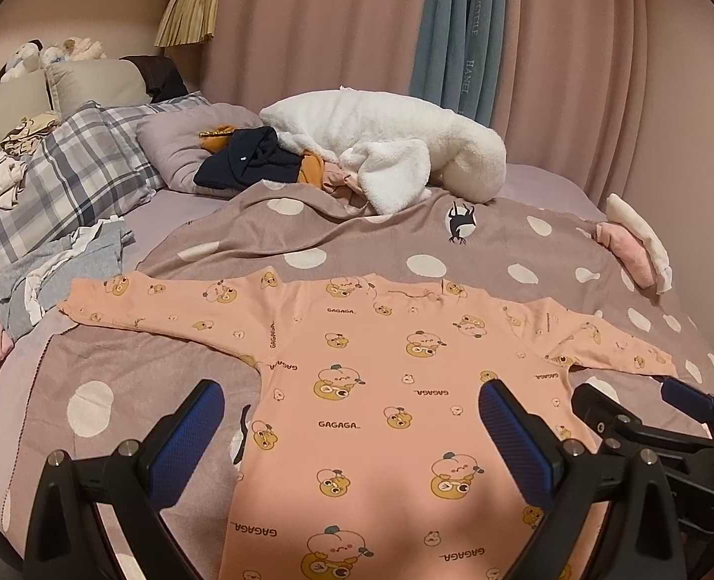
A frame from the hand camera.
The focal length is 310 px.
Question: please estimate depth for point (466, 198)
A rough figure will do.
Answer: 0.60 meters

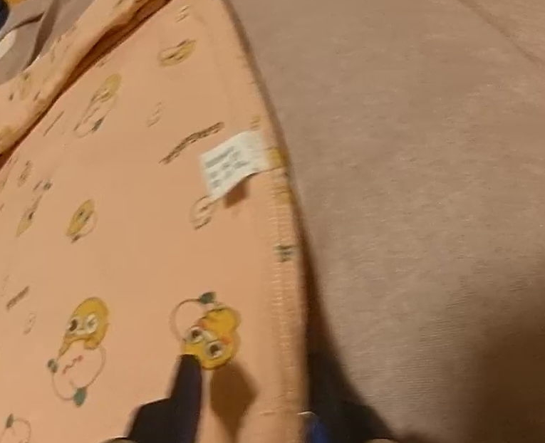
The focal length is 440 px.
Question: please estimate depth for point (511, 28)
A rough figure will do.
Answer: 0.11 meters

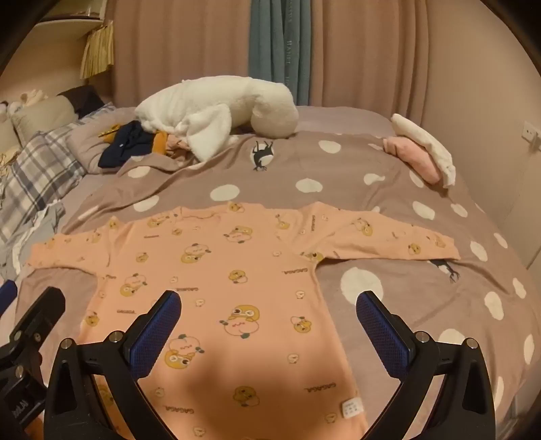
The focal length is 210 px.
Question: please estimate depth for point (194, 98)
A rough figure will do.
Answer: 0.47 meters

